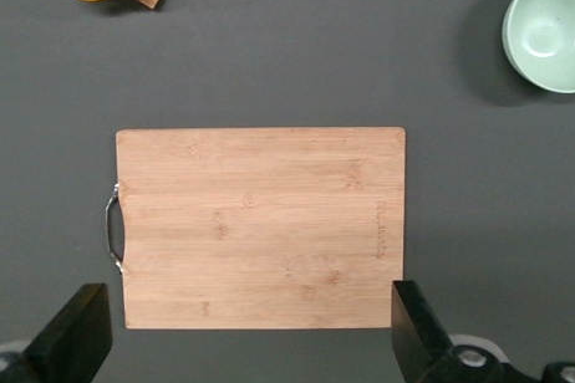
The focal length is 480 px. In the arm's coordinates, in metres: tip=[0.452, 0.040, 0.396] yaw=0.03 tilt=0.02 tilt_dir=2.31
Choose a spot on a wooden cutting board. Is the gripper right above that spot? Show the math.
Wooden cutting board: at (260, 224)
Spot straight below the gripper: (279, 161)
Error right in the picture ≈ -0.023 m
Error up in the picture ≈ -0.074 m
Picture right, in the arm's axes = (cos(yaw), sin(yaw)) = (cos(0.03), sin(0.03)) = (1.000, 0.030)
Picture up, in the arm's axes = (-sin(yaw), cos(yaw)) = (-0.030, 1.000)
Move = error right × picture right + error up × picture up = -0.023 × (1.000, 0.030) + (-0.074) × (-0.030, 1.000) = (-0.021, -0.075) m
Target = tip + move = (0.452, 0.040) + (-0.021, -0.075) = (0.431, -0.035) m
Distance to move = √((-0.021)² + (-0.075)²) = 0.078 m
Lined up (within 0.02 m)? 0.078 ≥ 0.02, so no
